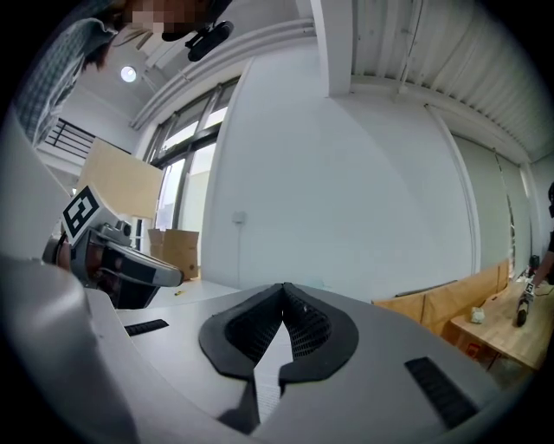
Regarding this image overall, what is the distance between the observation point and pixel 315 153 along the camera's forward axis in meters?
0.867

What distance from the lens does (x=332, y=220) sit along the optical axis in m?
0.778

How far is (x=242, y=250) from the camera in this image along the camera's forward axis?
2.978 feet

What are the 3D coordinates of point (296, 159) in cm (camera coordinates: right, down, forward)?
(9.5, -44.9, 89.6)

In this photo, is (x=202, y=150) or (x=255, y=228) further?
(x=202, y=150)

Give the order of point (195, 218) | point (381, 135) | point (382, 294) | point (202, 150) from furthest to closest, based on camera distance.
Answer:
point (202, 150), point (195, 218), point (381, 135), point (382, 294)

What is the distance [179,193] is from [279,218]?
70.55 inches

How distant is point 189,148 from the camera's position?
5.705ft

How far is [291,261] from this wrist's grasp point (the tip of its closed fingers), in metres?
0.732

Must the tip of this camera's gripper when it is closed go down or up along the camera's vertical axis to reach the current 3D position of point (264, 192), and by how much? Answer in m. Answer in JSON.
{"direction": "up", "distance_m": 0.268}

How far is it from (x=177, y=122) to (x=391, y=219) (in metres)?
4.631

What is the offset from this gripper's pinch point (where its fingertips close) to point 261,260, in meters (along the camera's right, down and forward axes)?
(-0.139, 0.210, 0.753)

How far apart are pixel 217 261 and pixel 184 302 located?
0.465 m

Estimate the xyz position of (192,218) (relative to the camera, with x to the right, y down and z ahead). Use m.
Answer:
(-1.237, -0.038, 1.574)

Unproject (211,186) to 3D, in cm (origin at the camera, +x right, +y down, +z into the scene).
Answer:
(-64.1, -32.0, 106.2)

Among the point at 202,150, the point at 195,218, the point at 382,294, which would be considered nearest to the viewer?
the point at 382,294

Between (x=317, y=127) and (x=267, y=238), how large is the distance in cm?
94.7

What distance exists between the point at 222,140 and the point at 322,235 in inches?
50.73

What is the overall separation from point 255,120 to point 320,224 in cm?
113.6

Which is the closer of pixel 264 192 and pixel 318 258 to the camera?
pixel 318 258

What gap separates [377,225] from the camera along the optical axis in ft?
2.303

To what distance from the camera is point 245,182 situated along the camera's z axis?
980 mm

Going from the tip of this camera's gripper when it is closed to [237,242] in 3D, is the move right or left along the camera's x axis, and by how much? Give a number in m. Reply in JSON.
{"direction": "left", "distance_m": 0.330}

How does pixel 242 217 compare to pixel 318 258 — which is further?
pixel 242 217

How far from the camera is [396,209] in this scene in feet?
2.230

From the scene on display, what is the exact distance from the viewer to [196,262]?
3.432ft

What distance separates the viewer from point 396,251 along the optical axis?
646mm
